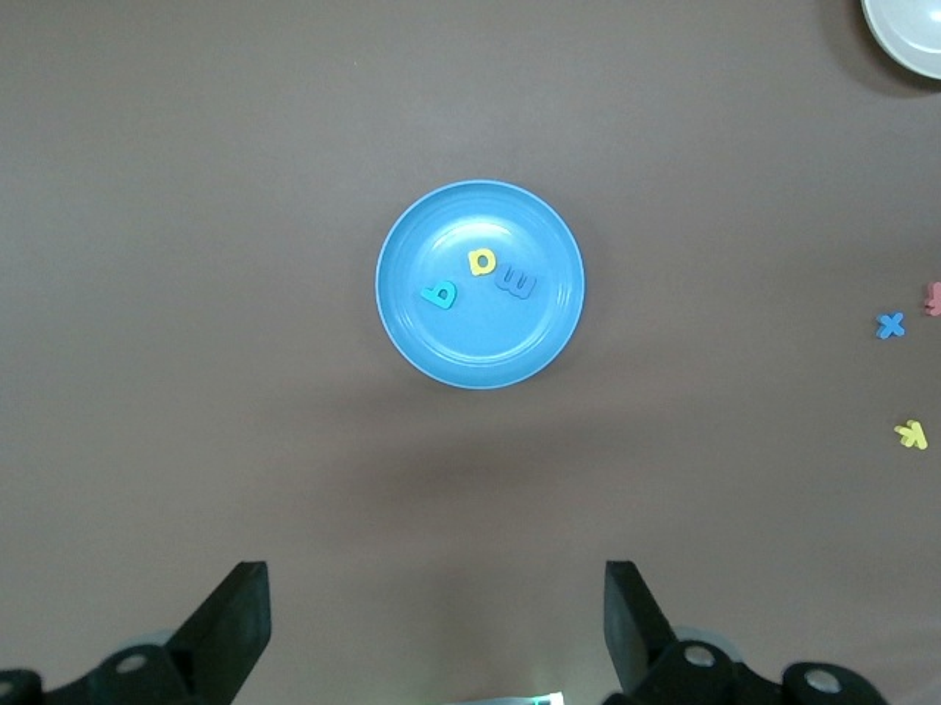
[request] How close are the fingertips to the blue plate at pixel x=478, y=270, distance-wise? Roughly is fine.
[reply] 41cm
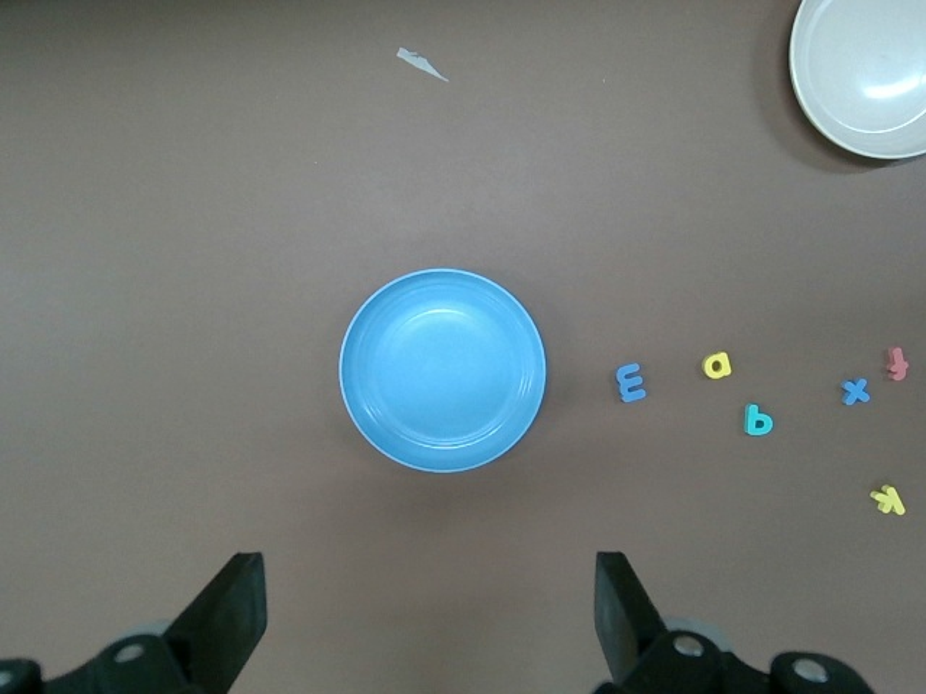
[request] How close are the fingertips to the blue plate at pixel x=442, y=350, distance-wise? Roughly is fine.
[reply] 39cm
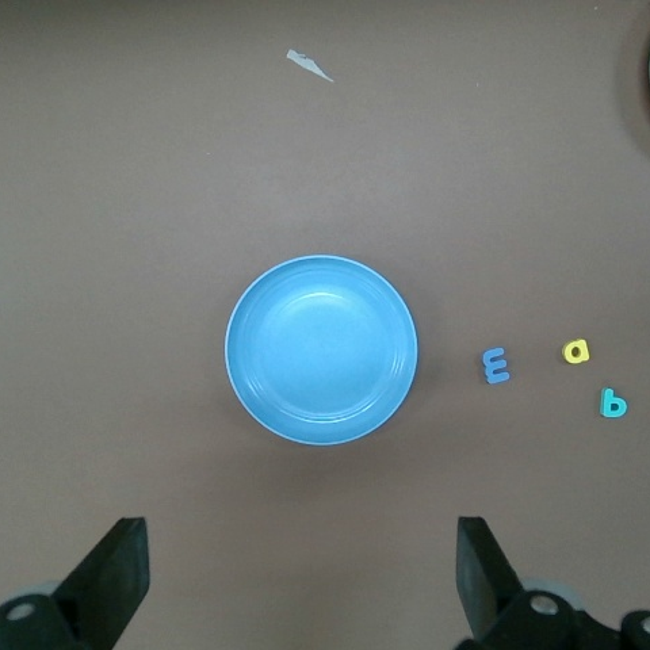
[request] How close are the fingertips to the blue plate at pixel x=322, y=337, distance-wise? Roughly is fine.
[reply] 40cm
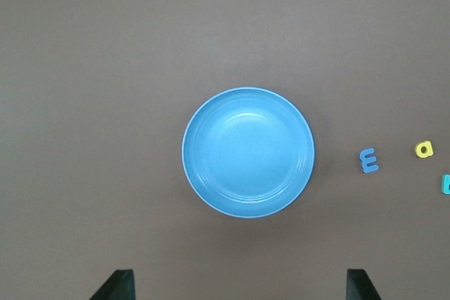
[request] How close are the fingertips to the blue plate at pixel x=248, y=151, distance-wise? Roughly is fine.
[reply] 39cm
